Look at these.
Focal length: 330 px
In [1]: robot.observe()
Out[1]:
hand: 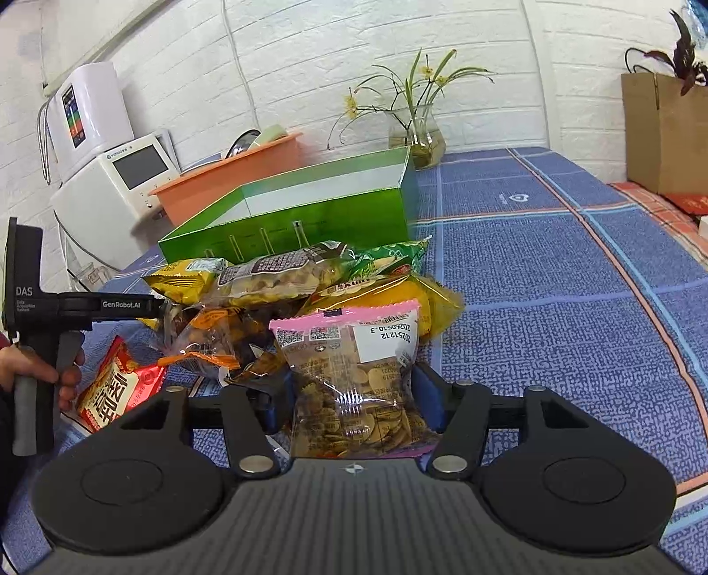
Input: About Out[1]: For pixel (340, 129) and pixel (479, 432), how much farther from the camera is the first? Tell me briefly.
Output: Pixel (340, 129) is 61.3 centimeters farther back.
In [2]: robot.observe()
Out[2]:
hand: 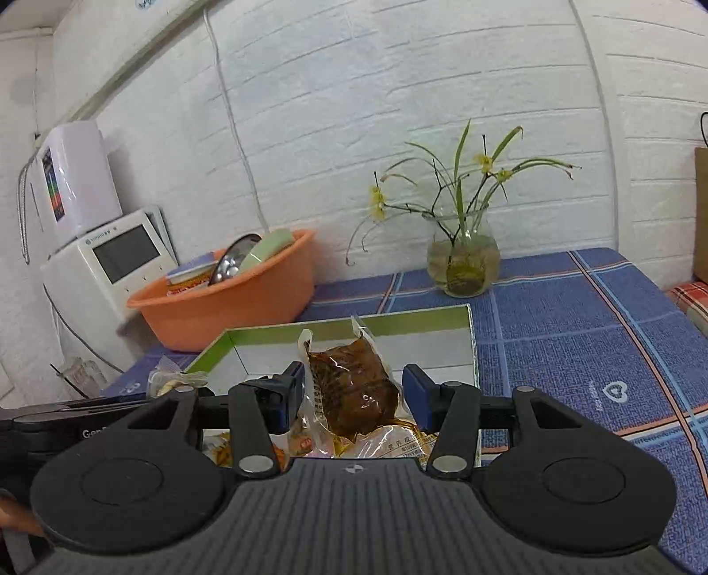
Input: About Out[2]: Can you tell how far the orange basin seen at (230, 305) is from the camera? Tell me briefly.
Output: Depth: 40.0 centimeters.
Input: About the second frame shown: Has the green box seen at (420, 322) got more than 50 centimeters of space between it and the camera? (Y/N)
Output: N
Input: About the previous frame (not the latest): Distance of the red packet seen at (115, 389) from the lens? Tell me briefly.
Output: The camera is 18.0 centimeters from the red packet seen at (115, 389).
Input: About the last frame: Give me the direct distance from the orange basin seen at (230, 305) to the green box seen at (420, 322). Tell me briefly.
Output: It's about 24.3 centimeters.
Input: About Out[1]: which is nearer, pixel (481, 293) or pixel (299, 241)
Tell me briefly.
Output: It's pixel (481, 293).
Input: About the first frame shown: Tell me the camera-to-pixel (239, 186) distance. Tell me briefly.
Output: 48.3 centimeters or so.
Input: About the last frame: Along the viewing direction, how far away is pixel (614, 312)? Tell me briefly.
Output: Approximately 29.4 centimeters.
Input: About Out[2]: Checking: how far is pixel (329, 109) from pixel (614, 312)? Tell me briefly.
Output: ~52.0 centimeters
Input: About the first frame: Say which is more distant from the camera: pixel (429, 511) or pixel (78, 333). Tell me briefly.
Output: I think pixel (78, 333).
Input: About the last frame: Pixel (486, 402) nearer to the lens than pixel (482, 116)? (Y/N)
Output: Y
